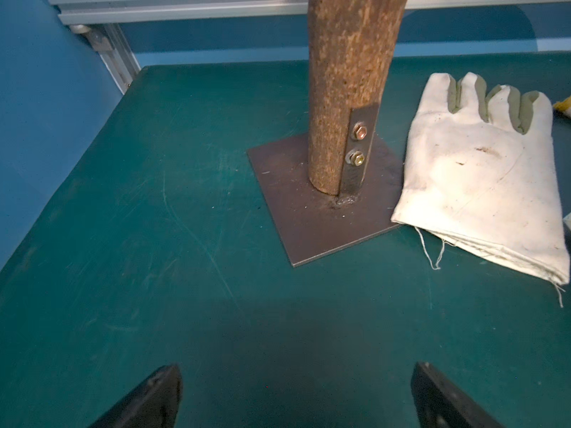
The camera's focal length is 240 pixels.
[request] what is distance of the point at (x=43, y=113) to the camera
(Unit: cm) No need to be exact. Reply in plain English.
[reply] It's roughly 31 cm from the lens.
[request] How far does the tree trunk at (x=349, y=92) lie from the point of view of this shot? (Unit: cm) No need to be exact. Reply in plain English.
[reply] I'd estimate 15 cm.
[request] Estimate the true distance between the point at (x=123, y=39) and the tree trunk at (x=349, y=92). (Unit: cm) No need to be exact. Reply in plain English.
[reply] approx 40 cm
